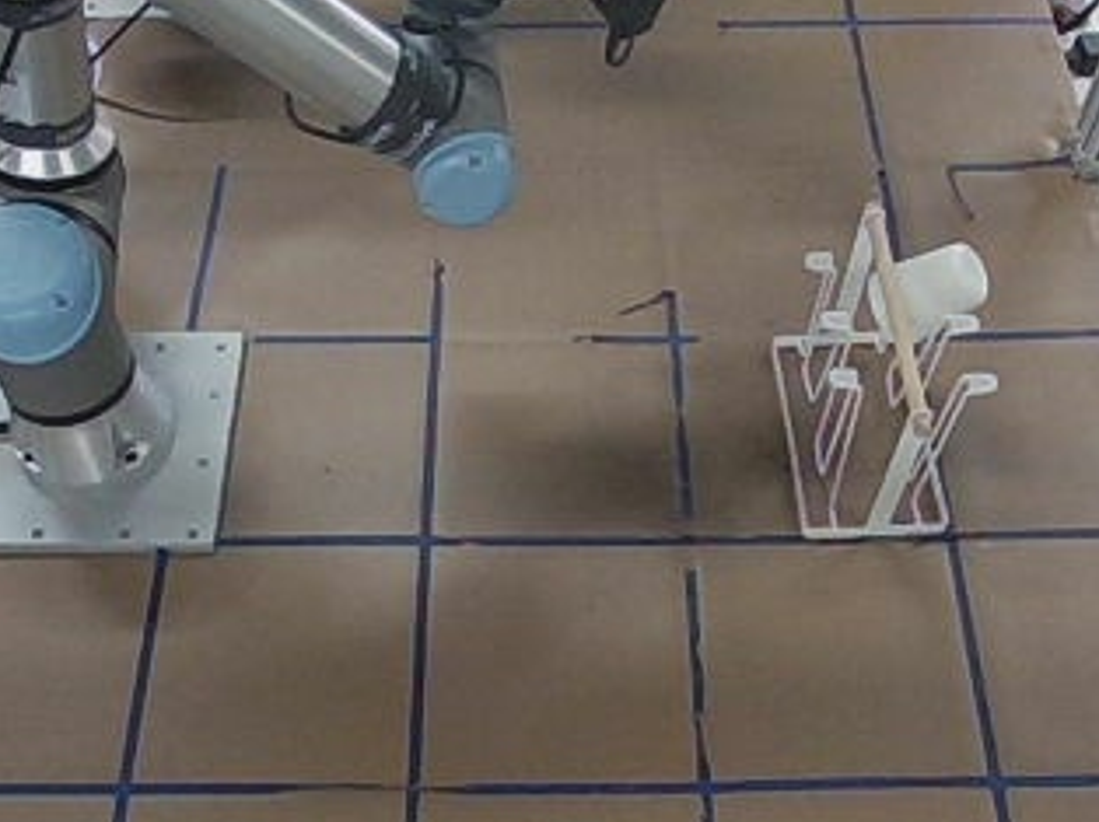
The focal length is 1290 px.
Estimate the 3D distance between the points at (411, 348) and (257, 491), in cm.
21.9
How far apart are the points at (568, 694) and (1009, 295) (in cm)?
63.4
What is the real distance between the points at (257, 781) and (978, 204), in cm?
96.3
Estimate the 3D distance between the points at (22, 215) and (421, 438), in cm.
39.2
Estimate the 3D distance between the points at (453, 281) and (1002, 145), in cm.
63.1
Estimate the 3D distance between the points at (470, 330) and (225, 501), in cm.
30.6
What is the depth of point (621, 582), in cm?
115.7
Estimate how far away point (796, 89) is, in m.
1.480
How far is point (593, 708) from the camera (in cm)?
110.0
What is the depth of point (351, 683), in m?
1.111
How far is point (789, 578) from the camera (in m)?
1.159
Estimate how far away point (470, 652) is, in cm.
112.3
